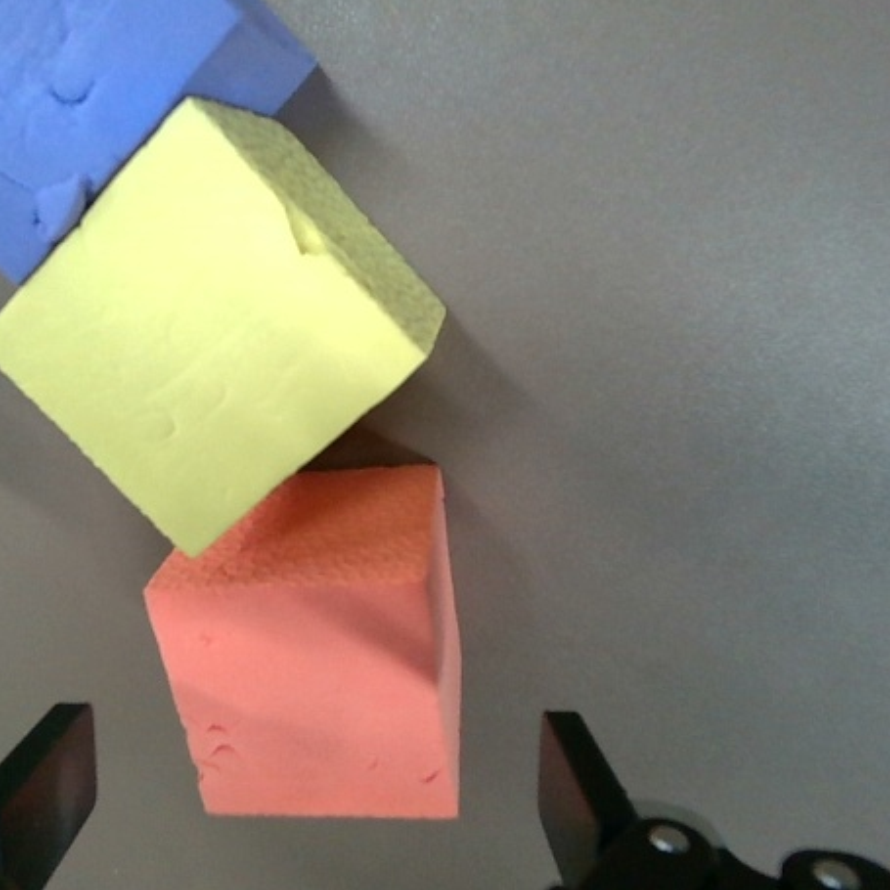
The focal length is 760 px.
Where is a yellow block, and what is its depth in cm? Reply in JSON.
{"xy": [223, 315], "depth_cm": 13.1}
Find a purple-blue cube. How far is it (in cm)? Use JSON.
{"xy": [4, 96], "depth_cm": 12.4}
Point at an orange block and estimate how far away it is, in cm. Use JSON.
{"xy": [306, 634], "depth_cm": 15.2}
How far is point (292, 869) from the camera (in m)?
0.26
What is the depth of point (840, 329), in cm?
17.3
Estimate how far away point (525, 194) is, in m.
0.17
